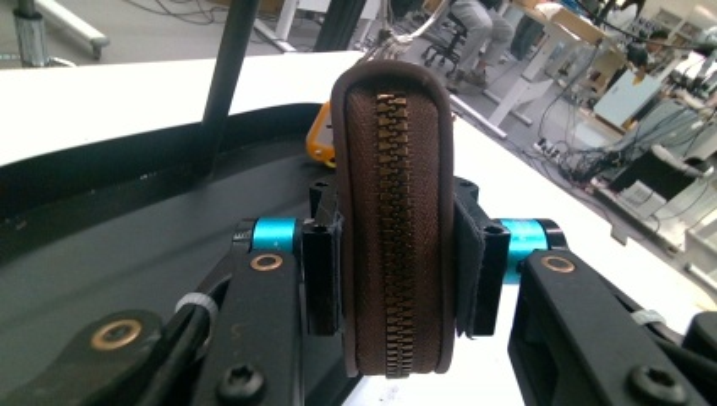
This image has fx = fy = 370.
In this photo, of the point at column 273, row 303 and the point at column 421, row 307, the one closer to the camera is the point at column 273, row 303.
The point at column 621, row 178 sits 8.0 feet from the camera.
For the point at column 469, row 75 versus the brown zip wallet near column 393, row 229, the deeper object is the point at column 469, row 75.
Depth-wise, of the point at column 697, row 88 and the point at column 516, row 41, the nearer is the point at column 697, row 88.
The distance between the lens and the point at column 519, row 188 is 1.3 feet.
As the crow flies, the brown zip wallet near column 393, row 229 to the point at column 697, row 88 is 12.2 feet.
